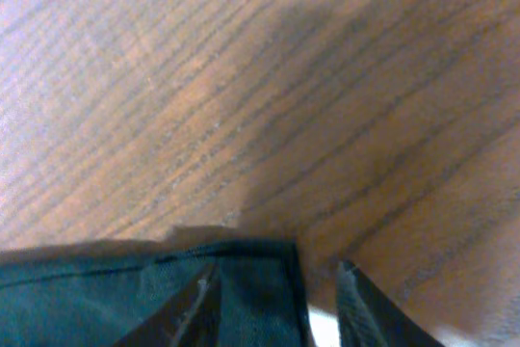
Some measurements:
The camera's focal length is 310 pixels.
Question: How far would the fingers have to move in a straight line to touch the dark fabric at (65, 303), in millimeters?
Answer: Around 98 millimeters.

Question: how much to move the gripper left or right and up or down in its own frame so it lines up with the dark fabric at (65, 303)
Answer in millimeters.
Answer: Left 90 millimeters, then down 33 millimeters.

